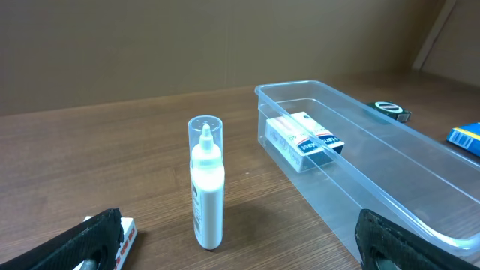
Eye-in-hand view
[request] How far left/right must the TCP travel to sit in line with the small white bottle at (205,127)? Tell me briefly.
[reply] Best guess: 1.1 inches to the left.
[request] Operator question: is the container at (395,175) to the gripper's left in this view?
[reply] no
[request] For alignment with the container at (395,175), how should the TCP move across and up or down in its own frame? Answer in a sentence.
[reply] Move 8.4 inches to the right and 4.9 inches down.
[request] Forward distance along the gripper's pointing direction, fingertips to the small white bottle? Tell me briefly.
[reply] About 4.5 inches along the axis.
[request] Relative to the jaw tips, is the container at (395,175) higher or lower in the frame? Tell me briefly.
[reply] In the frame, the container at (395,175) appears higher than the jaw tips.
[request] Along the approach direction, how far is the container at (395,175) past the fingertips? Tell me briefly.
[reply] About 8.0 inches.
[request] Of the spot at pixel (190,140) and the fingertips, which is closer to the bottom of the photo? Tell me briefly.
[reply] The fingertips are closer to the bottom edge than the spot at pixel (190,140).
